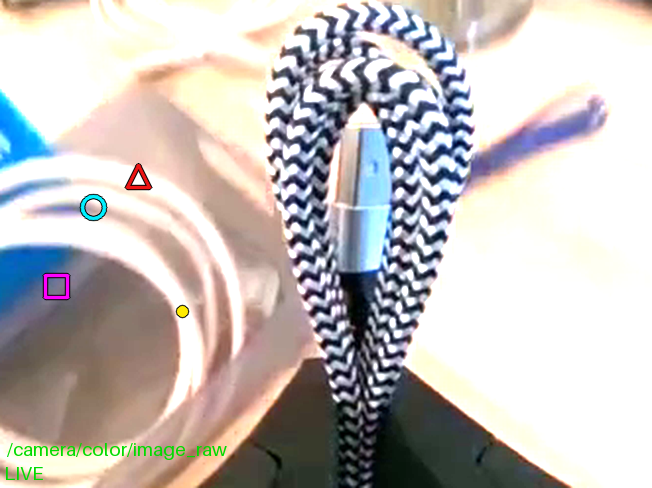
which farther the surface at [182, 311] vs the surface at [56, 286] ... The surface at [56, 286].
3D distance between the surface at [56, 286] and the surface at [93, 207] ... 0.086 metres.
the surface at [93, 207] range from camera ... 0.289 metres.
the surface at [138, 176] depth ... 0.285 metres.
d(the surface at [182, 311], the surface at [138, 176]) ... 0.064 metres.
